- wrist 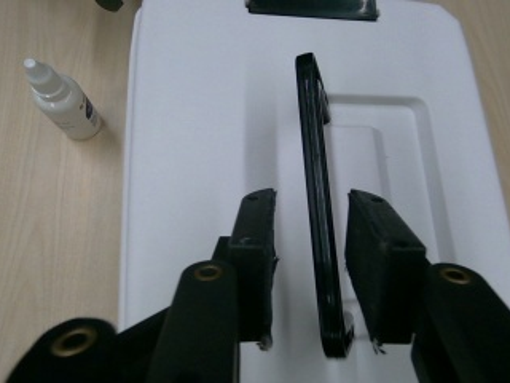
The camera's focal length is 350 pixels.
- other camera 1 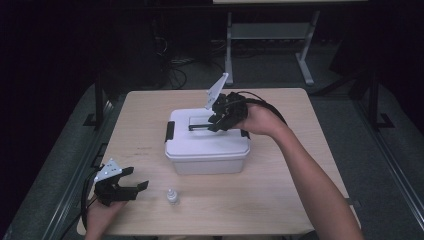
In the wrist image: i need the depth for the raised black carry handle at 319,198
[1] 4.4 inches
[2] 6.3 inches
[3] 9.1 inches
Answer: [1] 4.4 inches
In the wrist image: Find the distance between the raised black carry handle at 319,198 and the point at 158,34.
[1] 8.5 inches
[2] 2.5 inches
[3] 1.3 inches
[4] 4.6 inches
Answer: [4] 4.6 inches
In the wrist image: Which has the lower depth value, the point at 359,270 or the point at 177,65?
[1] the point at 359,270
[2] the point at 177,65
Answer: [1] the point at 359,270
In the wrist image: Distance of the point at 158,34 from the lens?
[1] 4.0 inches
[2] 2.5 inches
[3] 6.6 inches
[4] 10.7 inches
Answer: [3] 6.6 inches
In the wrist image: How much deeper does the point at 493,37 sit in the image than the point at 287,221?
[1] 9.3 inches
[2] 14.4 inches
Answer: [1] 9.3 inches
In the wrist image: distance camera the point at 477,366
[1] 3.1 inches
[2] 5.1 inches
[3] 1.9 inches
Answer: [3] 1.9 inches
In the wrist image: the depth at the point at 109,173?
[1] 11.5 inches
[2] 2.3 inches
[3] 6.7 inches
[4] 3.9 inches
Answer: [1] 11.5 inches
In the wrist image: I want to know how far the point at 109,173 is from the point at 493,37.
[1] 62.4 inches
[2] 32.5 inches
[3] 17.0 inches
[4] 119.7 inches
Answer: [3] 17.0 inches
